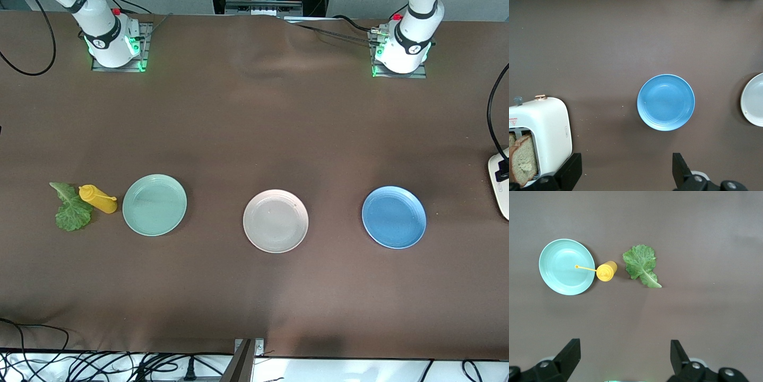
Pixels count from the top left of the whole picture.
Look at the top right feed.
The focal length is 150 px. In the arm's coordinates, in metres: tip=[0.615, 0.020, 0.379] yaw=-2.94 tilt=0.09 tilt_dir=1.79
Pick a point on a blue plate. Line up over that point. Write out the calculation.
Blue plate: pixel (666, 101)
Spot straight below the gripper: (634, 95)
Error right in the image ≈ 0.114 m
Error up in the image ≈ -0.025 m
Image right, in the arm's axes = (cos(yaw), sin(yaw)) = (cos(-2.94), sin(-2.94)) = (-0.980, -0.200)
Image up, in the arm's axes = (-sin(yaw), cos(yaw)) = (0.200, -0.980)
Move = error right * image right + error up * image up = 0.114 * (-0.980, -0.200) + (-0.025) * (0.200, -0.980) = (-0.117, 0.002) m
New position = tip + move = (0.615, 0.020) + (-0.117, 0.002) = (0.498, 0.022) m
Distance to move = sqrt((-0.117)^2 + 0.002^2) = 0.117 m
Lined up to begin with (within 0.02 m)? 0.117 >= 0.02, so no
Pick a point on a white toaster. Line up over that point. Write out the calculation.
White toaster: pixel (547, 131)
Spot straight below the gripper: (634, 95)
Error right in the image ≈ -0.233 m
Error up in the image ≈ -0.069 m
Image right, in the arm's axes = (cos(yaw), sin(yaw)) = (cos(-2.94), sin(-2.94)) = (-0.980, -0.200)
Image up, in the arm's axes = (-sin(yaw), cos(yaw)) = (0.200, -0.980)
Move = error right * image right + error up * image up = -0.233 * (-0.980, -0.200) + (-0.069) * (0.200, -0.980) = (0.215, 0.114) m
New position = tip + move = (0.615, 0.020) + (0.215, 0.114) = (0.830, 0.134) m
Distance to move = sqrt(0.215^2 + 0.114^2) = 0.243 m
Lined up to begin with (within 0.02 m)? 0.243 >= 0.02, so no
